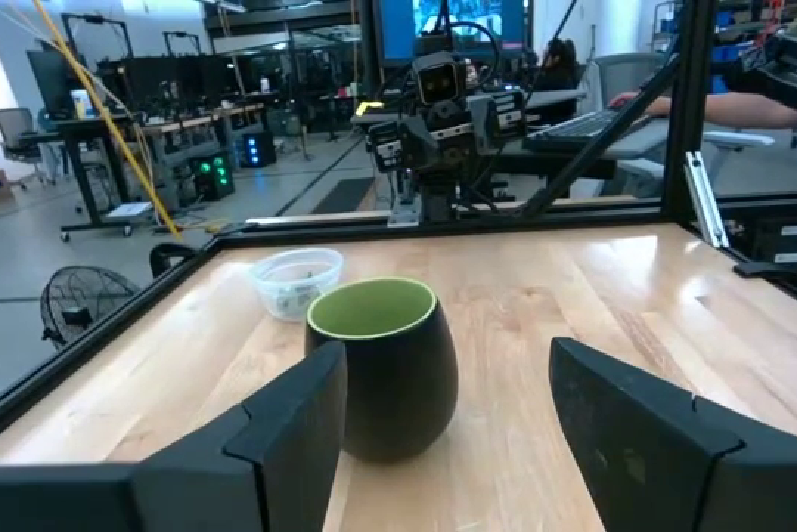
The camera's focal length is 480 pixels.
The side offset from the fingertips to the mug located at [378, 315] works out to three centimetres left.
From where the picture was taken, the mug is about thirty-five centimetres away.
